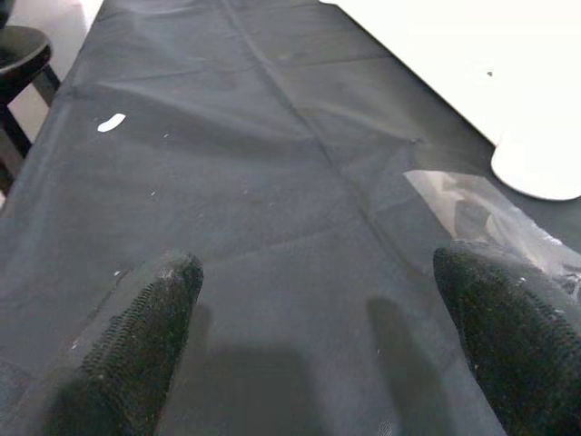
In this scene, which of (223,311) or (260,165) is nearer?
(223,311)

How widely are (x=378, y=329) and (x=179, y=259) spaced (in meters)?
0.107

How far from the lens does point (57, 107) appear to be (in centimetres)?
29.4

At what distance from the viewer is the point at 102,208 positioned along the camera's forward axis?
214 mm

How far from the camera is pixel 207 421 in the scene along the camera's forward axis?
13.5 cm

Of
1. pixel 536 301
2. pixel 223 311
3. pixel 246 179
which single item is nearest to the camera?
pixel 536 301

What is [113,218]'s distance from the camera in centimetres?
21.0

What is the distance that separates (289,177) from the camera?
0.237 meters

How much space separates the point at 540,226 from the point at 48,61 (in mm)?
563

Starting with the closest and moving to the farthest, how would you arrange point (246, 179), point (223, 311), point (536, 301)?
1. point (536, 301)
2. point (223, 311)
3. point (246, 179)

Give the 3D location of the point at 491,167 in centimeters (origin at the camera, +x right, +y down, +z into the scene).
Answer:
(13.3, -3.4, 24.6)

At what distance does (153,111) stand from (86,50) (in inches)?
6.22

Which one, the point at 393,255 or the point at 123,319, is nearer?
the point at 123,319

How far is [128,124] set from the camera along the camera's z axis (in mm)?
276

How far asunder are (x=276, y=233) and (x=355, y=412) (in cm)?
9.8

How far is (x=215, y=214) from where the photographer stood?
21.5cm

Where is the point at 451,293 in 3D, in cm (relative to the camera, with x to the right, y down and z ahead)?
(4.0, 1.9, 9.2)

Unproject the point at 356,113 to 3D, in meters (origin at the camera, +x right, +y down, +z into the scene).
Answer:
(0.050, -0.082, 0.292)

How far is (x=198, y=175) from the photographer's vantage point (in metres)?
0.236

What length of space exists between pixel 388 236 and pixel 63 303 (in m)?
0.165

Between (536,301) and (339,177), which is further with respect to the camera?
(339,177)

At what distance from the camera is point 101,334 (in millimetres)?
65

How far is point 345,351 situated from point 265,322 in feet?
0.123
